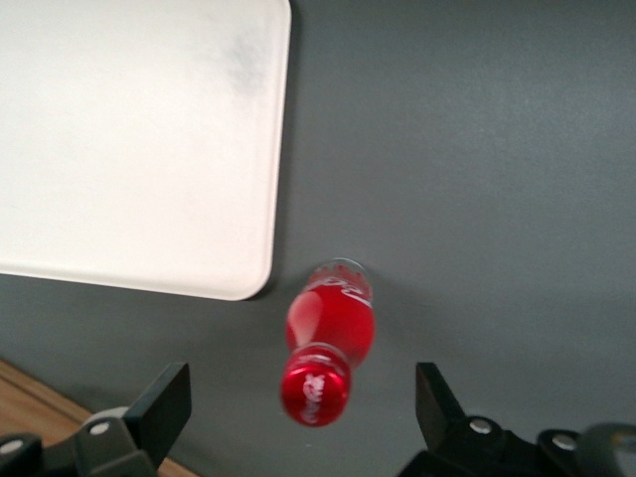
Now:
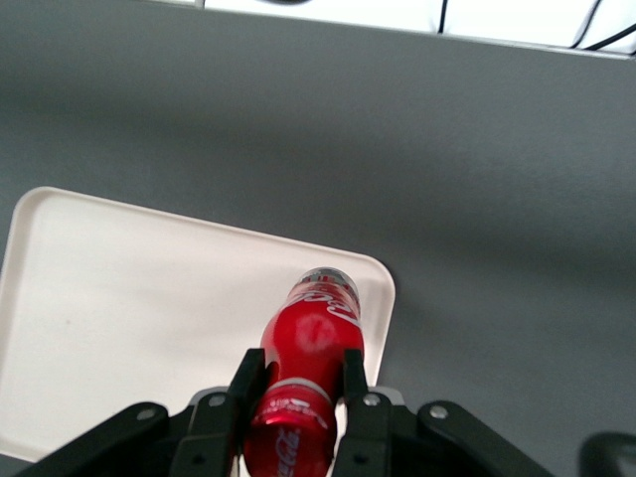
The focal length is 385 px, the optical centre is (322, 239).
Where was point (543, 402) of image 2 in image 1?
[467, 116]
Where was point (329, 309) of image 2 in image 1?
moved
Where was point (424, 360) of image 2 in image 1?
[332, 88]
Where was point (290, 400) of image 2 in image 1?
moved
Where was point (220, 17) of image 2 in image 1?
out of view
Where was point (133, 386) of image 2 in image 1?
[26, 170]
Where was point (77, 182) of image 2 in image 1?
out of view
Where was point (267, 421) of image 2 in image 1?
moved
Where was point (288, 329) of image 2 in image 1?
moved
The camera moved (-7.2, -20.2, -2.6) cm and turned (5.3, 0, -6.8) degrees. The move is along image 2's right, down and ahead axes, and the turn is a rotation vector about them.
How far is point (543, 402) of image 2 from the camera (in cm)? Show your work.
Match in image 1: (467, 116)
Lens distortion: small
Corrected for the turn = (467, 116) rotated by (-5.3, 0, 6.8) degrees = (475, 172)
Disparity in y = 172 - 402 = -230 px
Pixels from centre = 172 - 239 = -67 px
Depth = (focal length * move down - pixels from centre * move ahead) / disparity = (385 * (-20.2) - (-67) * (-2.6)) / (-230) = (-7777 - 174.2) / (-230) = -7951.2 / (-230) = 34.6 cm
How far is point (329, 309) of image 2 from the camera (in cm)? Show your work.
Match in image 1: it moved, so can't triangulate
Depth ~ 17.8 cm
